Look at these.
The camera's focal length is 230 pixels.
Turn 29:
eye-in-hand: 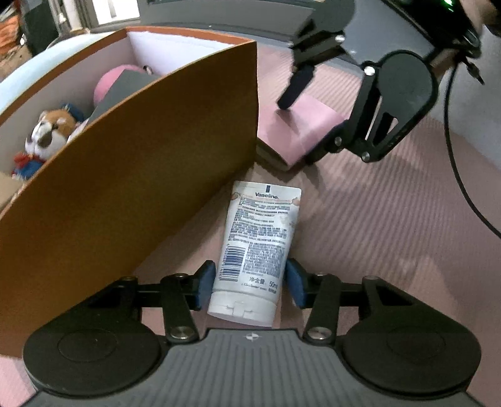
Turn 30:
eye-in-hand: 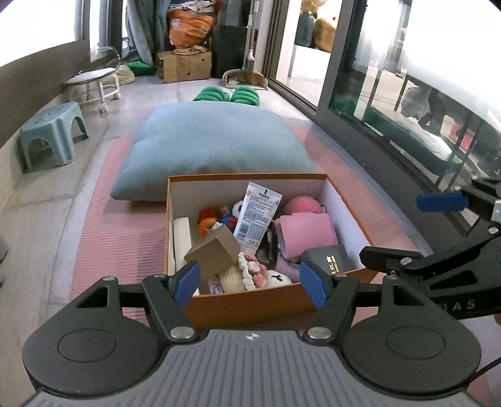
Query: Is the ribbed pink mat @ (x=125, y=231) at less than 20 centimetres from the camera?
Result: no
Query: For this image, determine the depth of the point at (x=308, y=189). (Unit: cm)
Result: 40.1 centimetres
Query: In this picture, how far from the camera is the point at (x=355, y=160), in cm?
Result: 79.9 centimetres
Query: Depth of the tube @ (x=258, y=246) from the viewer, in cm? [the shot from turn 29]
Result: 13.1 centimetres
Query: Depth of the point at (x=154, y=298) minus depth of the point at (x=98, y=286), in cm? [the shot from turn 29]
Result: -4.7 centimetres
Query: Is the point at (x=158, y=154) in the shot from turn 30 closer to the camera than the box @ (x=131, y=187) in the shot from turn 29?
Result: no
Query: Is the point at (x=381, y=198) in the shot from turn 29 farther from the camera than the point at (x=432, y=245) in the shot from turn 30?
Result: no
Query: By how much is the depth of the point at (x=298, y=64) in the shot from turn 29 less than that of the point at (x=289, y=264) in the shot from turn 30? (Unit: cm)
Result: 17.3 centimetres
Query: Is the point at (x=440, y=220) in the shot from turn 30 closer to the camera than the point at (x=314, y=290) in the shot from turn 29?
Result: no
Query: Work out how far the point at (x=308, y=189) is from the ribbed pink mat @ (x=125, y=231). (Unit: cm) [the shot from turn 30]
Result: 34.4 centimetres
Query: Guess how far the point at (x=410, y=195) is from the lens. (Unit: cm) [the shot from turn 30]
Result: 59.3 centimetres
